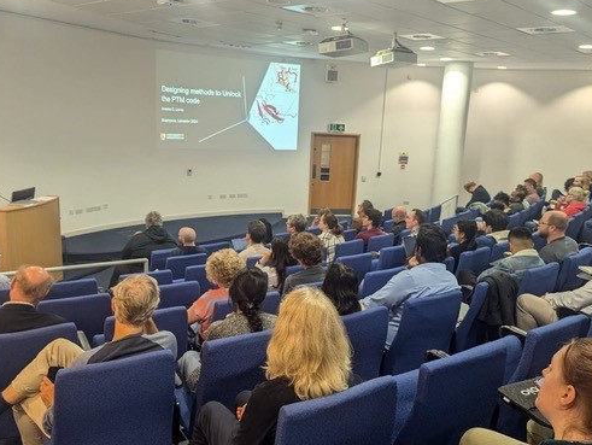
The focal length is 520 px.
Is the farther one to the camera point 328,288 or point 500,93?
point 500,93

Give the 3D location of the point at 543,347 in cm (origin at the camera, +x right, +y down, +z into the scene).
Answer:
(125, 63, 259)

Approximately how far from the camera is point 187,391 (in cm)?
303

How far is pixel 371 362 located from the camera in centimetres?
335

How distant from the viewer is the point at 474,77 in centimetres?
1396

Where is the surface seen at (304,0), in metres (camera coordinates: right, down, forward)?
(0.10, -2.65, 6.32)

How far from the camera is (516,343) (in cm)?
278

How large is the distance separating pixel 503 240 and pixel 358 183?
768 centimetres

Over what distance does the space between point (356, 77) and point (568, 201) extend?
6591 mm

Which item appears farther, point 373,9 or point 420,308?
point 373,9

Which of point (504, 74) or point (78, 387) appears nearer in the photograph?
point (78, 387)

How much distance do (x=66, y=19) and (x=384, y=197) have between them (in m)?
8.51

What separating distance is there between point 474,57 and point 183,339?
9833mm

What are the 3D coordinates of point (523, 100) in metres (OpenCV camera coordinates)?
(5.90, -3.15, 13.44)

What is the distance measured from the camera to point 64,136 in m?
9.70

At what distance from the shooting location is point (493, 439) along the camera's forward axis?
6.88ft

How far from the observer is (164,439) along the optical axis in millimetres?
2542

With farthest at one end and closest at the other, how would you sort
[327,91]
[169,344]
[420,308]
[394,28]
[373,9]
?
[327,91], [394,28], [373,9], [420,308], [169,344]

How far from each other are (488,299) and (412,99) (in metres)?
10.9

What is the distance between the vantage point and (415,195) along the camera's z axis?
14.3 m

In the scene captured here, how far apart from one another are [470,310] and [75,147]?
27.6 feet

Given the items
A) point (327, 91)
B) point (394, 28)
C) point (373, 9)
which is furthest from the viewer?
point (327, 91)

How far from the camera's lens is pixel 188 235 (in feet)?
21.5
